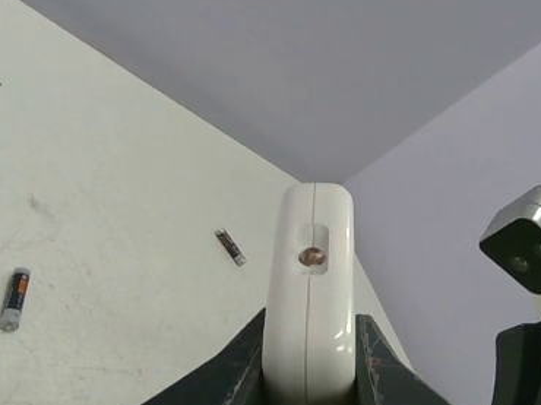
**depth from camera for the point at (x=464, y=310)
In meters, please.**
Roughly 0.862 m.

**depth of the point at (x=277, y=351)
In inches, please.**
Roughly 3.9 in.

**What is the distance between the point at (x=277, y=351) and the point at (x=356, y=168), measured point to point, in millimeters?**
Roughly 960 mm.

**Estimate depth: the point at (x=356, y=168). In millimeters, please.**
Roughly 1042 mm.

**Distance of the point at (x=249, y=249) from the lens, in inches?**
Roughly 25.5 in.

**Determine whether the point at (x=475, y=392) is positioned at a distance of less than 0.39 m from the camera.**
Nope.

